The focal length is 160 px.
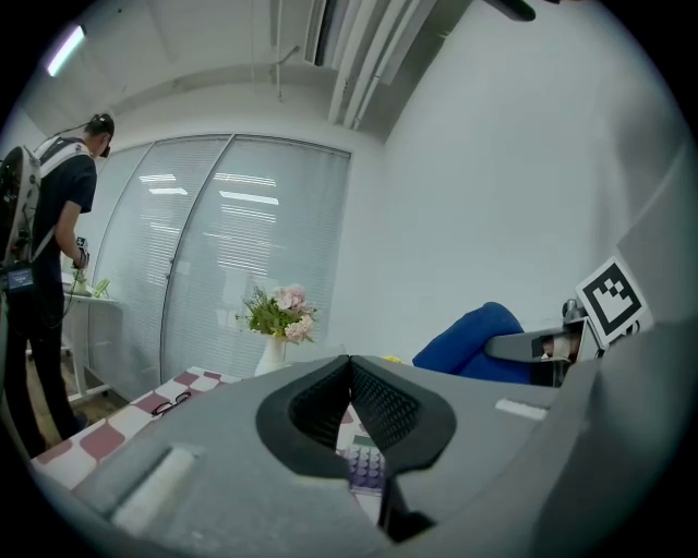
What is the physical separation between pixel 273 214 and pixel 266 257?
1.017ft

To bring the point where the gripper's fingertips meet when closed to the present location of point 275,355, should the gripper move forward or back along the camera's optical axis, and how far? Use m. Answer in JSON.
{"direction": "forward", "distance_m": 0.323}

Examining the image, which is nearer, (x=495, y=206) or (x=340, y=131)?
(x=495, y=206)

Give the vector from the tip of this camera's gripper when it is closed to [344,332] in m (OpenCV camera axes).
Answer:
(-0.039, 0.278, 0.850)

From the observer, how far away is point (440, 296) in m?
0.519

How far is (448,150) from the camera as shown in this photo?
1.798 feet

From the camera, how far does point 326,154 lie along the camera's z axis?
1208 mm

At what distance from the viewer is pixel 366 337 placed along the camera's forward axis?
96.8 cm

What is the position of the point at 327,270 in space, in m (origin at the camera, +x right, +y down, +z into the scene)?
(-0.136, -0.046, 1.030)

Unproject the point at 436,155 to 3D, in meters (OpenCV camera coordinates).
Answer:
(0.420, -0.590, 0.627)

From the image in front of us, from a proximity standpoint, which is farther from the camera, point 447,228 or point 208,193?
point 208,193

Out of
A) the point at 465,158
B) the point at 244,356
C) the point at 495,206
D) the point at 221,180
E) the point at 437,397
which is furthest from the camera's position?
the point at 221,180

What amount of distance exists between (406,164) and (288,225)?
868mm

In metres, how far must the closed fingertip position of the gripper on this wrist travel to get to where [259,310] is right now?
0.411

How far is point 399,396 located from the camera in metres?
0.062

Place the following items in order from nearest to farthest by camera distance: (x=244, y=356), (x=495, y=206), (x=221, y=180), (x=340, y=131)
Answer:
(x=495, y=206) → (x=244, y=356) → (x=221, y=180) → (x=340, y=131)

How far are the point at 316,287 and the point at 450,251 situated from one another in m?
0.746

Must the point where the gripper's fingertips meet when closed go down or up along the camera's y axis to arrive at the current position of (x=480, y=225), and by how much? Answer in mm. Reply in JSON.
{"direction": "up", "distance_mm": 212}

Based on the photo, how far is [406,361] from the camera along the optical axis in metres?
0.599

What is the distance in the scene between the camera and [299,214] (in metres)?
1.054

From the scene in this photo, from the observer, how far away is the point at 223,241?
893mm

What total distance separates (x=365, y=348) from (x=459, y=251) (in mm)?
746

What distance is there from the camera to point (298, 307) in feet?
1.284

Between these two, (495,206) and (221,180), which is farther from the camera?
(221,180)

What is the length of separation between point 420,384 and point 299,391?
0.056 meters

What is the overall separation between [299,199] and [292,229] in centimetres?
23.8

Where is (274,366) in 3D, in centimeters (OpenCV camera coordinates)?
(-21.7, 25.8, 41.9)
